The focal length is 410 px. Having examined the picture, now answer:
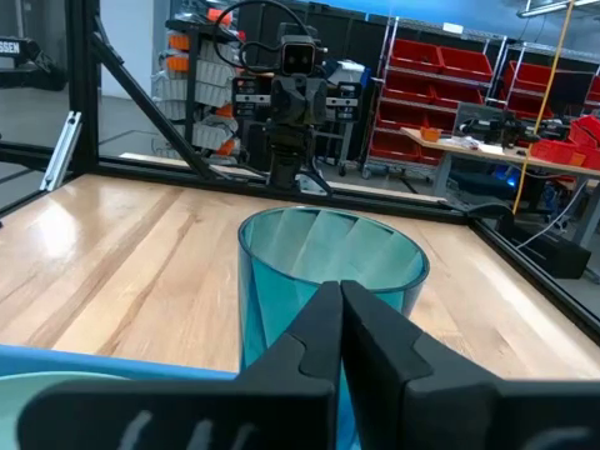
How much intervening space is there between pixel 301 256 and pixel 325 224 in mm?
23

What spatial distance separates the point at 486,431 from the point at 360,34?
4.177m

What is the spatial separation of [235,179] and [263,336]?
59.1 cm

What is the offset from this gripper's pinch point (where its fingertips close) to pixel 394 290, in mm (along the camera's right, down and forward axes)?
(26, 6, 46)

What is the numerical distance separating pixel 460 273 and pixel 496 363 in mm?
193

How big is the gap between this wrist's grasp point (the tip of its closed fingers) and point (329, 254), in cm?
11.3

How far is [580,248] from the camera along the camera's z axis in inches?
104.54

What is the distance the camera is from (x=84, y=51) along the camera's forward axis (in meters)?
0.621

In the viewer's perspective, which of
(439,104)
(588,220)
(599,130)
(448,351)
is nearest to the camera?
(448,351)

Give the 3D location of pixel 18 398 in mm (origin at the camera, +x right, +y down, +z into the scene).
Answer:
(-167, 102, 236)

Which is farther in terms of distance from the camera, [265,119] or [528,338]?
[265,119]

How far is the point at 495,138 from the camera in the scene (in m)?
2.567

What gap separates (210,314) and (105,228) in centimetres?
23.0

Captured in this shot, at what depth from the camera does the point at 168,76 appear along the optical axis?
91.45 inches

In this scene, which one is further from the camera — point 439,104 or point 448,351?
point 439,104

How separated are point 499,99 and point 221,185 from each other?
3.789m

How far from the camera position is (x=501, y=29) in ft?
13.204

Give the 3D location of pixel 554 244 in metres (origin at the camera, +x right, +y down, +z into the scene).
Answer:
(1.680, 0.128, 2.655)

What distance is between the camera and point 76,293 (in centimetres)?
38.1

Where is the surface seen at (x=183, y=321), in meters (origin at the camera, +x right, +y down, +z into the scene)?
(-0.107, 0.088, 0.367)

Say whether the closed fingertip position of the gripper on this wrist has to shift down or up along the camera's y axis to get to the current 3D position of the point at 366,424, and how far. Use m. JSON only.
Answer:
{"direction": "down", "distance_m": 0.020}

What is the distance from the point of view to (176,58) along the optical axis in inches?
89.51

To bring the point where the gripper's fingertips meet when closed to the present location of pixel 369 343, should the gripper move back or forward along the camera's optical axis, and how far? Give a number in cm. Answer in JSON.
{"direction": "back", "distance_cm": 3.5}

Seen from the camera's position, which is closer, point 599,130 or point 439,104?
point 599,130

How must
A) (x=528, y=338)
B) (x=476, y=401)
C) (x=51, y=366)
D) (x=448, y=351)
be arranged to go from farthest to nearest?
(x=528, y=338) → (x=51, y=366) → (x=448, y=351) → (x=476, y=401)

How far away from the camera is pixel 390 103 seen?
11.895 ft

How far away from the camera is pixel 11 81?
26.41 inches
